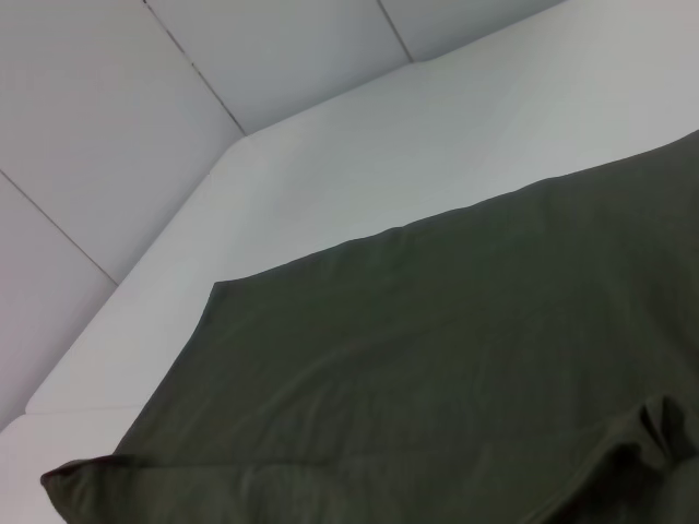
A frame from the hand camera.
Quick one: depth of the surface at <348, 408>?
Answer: around 47.2 cm
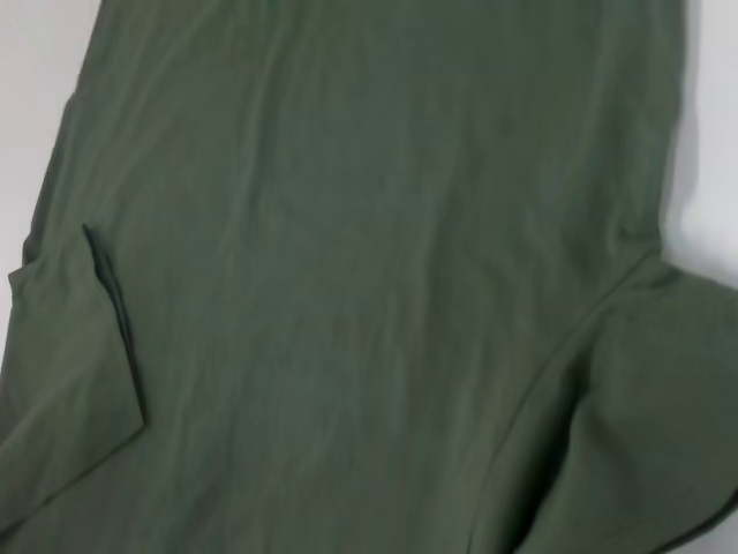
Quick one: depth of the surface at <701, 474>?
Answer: around 24.9 cm
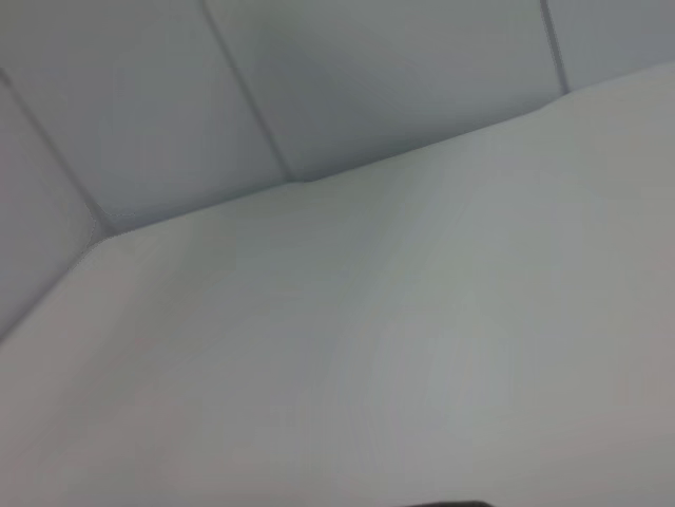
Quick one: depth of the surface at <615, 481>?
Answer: around 35.0 cm
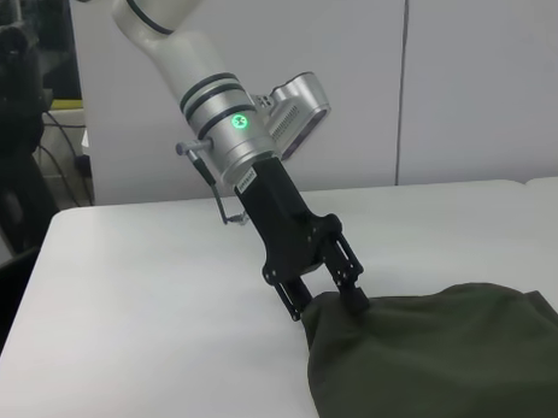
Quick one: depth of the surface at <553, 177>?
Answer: around 98.0 cm
